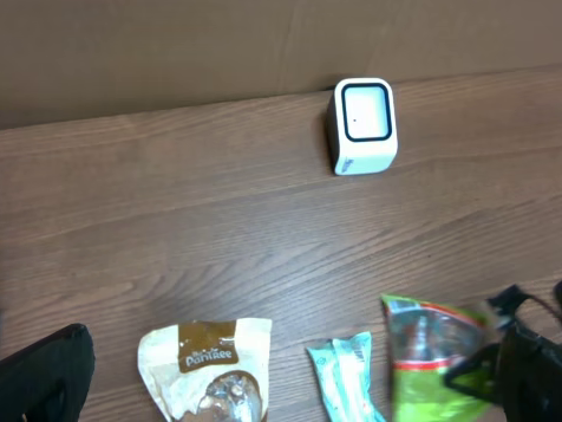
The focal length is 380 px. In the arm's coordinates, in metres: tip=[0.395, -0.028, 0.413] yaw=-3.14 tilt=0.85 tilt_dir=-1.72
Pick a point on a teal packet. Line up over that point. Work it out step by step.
Teal packet: at (341, 358)
Going straight down, the gripper lands at: (234, 360)
Gap right in the picture ≈ 0.135 m
Gap up in the picture ≈ 0.004 m
Picture right, in the arm's axes = (cos(yaw), sin(yaw)) = (cos(-3.14), sin(-3.14)) = (-1.000, -0.002)
Picture up, in the arm's axes = (-sin(yaw), cos(yaw)) = (0.002, -1.000)
Move = gap right * picture right + gap up * picture up = 0.135 * (-1.000, -0.002) + 0.004 * (0.002, -1.000) = (-0.135, -0.004) m
Goal = tip + move = (0.395, -0.028) + (-0.135, -0.004) = (0.260, -0.032) m
Distance to move = sqrt((-0.135)^2 + (-0.004)^2) = 0.135 m
Lined up before moving (within 0.02 m)? 0.135 >= 0.02, so no
